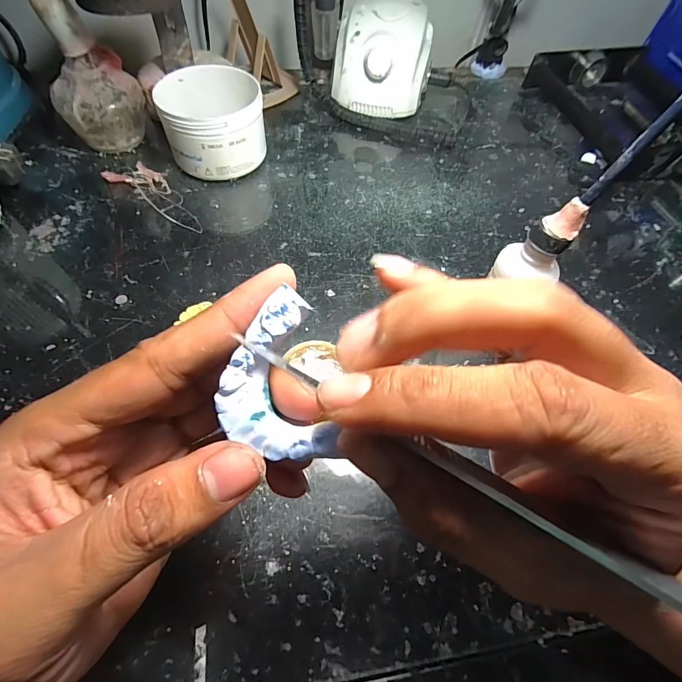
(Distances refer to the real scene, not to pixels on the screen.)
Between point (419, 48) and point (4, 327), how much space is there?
456 millimetres

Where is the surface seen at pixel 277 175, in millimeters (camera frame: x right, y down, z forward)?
(-64, -165, 367)

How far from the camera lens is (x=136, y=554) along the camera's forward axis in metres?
0.091

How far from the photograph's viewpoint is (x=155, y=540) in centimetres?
9.2

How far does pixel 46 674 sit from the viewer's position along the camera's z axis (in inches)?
3.53

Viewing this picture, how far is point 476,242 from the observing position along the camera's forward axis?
1.118 ft

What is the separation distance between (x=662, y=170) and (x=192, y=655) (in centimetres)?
56.5

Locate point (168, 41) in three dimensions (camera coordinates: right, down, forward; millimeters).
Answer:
(-165, -287, 349)

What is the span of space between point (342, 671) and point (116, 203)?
379 mm

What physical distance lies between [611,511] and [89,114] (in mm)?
442

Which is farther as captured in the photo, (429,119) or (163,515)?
(429,119)

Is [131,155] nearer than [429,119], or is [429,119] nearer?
[131,155]

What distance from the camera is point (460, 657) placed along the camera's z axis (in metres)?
0.192

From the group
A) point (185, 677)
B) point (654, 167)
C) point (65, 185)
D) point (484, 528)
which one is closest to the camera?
point (484, 528)

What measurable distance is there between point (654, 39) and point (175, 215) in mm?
635

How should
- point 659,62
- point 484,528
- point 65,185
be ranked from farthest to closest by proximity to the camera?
point 659,62
point 65,185
point 484,528

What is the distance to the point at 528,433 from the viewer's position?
0.255ft

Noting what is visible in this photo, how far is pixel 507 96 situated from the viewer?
473 millimetres

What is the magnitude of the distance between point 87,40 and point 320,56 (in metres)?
0.249

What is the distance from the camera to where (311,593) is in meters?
0.200

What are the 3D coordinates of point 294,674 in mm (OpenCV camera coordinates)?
(-23, 161, 183)

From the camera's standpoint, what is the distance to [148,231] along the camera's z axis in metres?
0.318
